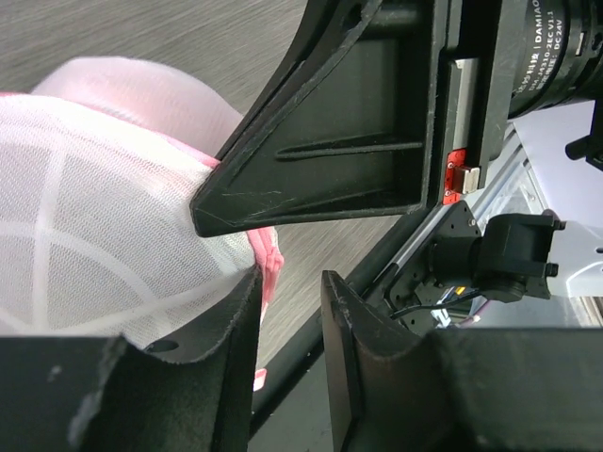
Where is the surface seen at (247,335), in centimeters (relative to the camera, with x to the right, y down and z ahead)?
(-1.5, 2.8, 9.8)

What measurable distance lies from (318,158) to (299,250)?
0.835 ft

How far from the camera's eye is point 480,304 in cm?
53.7

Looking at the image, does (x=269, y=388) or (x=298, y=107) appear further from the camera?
(x=269, y=388)

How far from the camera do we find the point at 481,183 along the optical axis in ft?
0.422

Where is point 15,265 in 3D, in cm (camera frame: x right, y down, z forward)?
(-8.7, 1.1, 11.0)

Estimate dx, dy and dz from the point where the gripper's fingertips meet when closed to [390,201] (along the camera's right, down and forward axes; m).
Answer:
(0.035, -0.028, -0.016)

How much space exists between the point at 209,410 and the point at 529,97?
15.4cm

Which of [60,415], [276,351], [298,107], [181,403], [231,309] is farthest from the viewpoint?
[276,351]

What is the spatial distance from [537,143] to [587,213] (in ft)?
0.496

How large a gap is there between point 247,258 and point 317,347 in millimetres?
283

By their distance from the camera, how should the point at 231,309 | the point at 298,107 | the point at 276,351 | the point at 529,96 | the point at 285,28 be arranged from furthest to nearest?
1. the point at 285,28
2. the point at 276,351
3. the point at 529,96
4. the point at 298,107
5. the point at 231,309

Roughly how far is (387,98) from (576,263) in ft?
1.036

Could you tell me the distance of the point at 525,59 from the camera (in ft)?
0.415

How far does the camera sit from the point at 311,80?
0.110 metres

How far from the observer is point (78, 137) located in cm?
10.7

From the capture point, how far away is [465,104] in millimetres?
120

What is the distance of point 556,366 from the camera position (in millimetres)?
32

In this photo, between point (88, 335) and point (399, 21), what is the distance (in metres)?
0.142

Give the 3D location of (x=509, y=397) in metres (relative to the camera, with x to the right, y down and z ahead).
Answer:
(0.017, 0.014, 0.031)

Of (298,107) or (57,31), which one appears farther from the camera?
(57,31)

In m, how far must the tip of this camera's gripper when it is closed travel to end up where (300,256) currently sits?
0.227

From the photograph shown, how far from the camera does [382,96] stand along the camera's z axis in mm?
125

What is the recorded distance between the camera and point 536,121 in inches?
23.76

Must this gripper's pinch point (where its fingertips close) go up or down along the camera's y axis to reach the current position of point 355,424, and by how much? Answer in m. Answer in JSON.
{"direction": "down", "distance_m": 0.019}

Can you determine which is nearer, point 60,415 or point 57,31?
point 60,415

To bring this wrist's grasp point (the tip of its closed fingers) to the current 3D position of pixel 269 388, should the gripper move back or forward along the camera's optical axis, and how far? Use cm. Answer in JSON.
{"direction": "forward", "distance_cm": 20.7}
